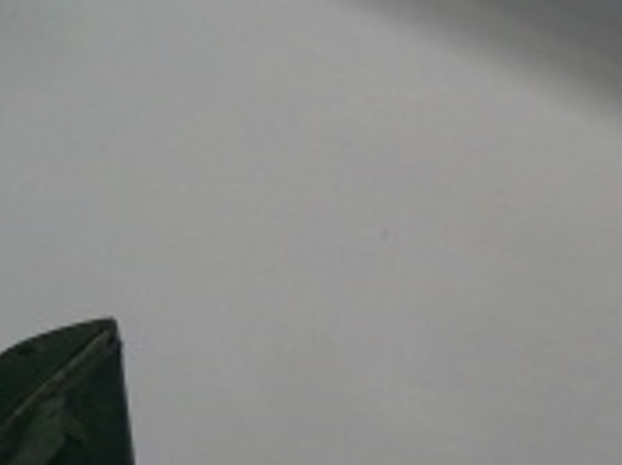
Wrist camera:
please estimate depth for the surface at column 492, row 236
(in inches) 7.8 in or so.
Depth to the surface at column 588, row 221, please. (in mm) 194 mm or so.
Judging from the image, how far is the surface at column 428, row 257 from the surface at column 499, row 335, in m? 0.030 m or so.
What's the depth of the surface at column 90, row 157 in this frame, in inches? The camera is 9.8 in from the surface at column 90, row 157.
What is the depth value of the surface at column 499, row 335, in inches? 6.9 in from the camera.
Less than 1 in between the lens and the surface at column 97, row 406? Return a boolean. False
